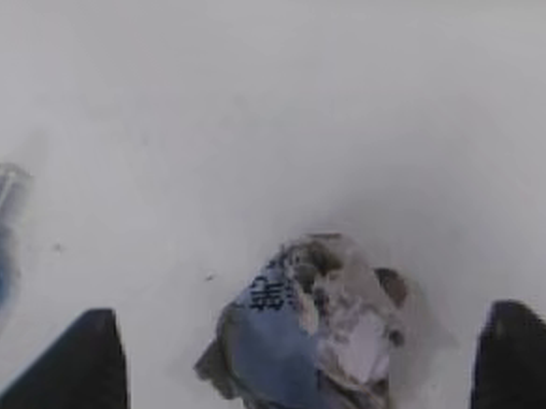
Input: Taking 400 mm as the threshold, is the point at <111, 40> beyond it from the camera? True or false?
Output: False
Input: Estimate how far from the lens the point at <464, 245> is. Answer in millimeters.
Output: 169 mm
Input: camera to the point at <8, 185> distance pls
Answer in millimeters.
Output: 174 mm
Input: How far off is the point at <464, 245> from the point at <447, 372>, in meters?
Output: 0.023 m
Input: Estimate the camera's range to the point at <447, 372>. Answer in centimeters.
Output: 16.9 cm
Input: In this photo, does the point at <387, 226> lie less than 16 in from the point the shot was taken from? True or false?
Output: True
